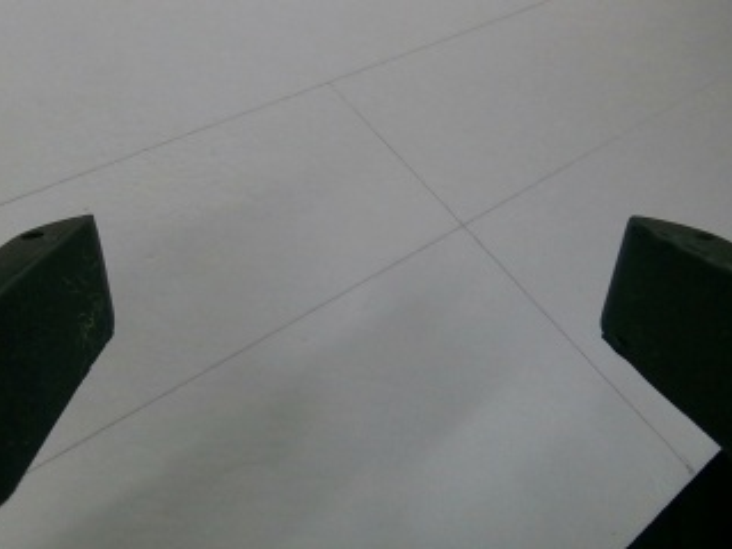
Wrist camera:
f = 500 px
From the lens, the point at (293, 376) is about 155 millimetres away.
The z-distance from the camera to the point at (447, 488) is 146 millimetres.
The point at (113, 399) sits 141 millimetres from the camera.
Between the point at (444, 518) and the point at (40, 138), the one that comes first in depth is the point at (444, 518).
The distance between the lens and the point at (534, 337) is 177 millimetres.
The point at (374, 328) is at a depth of 168 millimetres.
